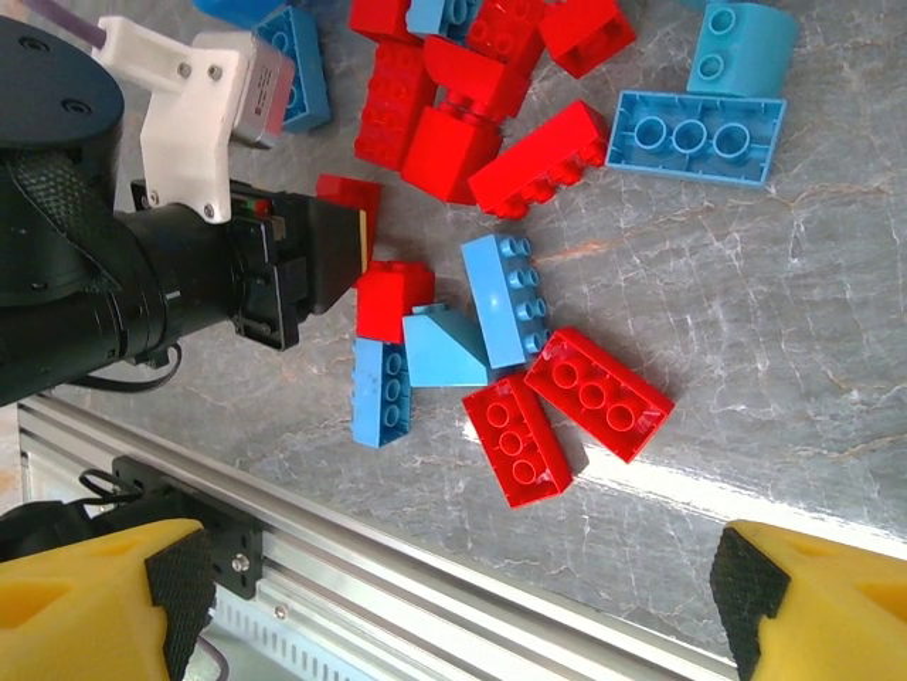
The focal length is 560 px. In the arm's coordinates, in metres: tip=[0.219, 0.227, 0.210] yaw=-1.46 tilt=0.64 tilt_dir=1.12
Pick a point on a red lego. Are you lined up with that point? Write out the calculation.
Red lego: at (574, 375)
Going straight down, the gripper lands at: (686, 364)
Gap right in the image: about -0.048 m
Gap up in the image: about -0.008 m
Image right, in the arm's axes = (cos(yaw), sin(yaw)) = (cos(-1.46), sin(-1.46)) = (0.111, -0.994)
Image up, in the arm's axes = (-sin(yaw), cos(yaw)) = (0.994, 0.111)
Move = gap right * image right + gap up * image up = -0.048 * (0.111, -0.994) + (-0.008) * (0.994, 0.111) = (-0.013, 0.047) m
Goal = tip + move = (0.219, 0.227) + (-0.013, 0.047) = (0.206, 0.274) m
Length of the move = sqrt((-0.013)^2 + 0.047^2) = 0.049 m
Lined up (within 0.02 m)? 0.049 >= 0.02, so no
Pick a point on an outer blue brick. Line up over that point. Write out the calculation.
Outer blue brick: at (666, 135)
Going straight down, the gripper lands at: (686, 364)
Gap right in the image: about -0.007 m
Gap up in the image: about 0.099 m
Image right, in the arm's axes = (cos(yaw), sin(yaw)) = (cos(-1.46), sin(-1.46)) = (0.111, -0.994)
Image up, in the arm's axes = (-sin(yaw), cos(yaw)) = (0.994, 0.111)
Move = gap right * image right + gap up * image up = -0.007 * (0.111, -0.994) + 0.099 * (0.994, 0.111) = (0.098, 0.018) m
Goal = tip + move = (0.219, 0.227) + (0.098, 0.018) = (0.317, 0.245) m
Length of the move = sqrt(0.098^2 + 0.018^2) = 0.100 m
Already lined up (within 0.02 m)? 0.100 >= 0.02, so no
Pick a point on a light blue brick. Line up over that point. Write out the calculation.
Light blue brick: at (383, 393)
Going straight down, the gripper lands at: (686, 364)
Gap right in the image: about -0.157 m
Gap up in the image: about -0.027 m
Image right, in the arm's axes = (cos(yaw), sin(yaw)) = (cos(-1.46), sin(-1.46)) = (0.111, -0.994)
Image up, in the arm's axes = (-sin(yaw), cos(yaw)) = (0.994, 0.111)
Move = gap right * image right + gap up * image up = -0.157 * (0.111, -0.994) + (-0.027) * (0.994, 0.111) = (-0.044, 0.153) m
Goal = tip + move = (0.219, 0.227) + (-0.044, 0.153) = (0.175, 0.380) m
Length of the move = sqrt((-0.044)^2 + 0.153^2) = 0.159 m
Already lined up (within 0.02 m)? 0.159 >= 0.02, so no
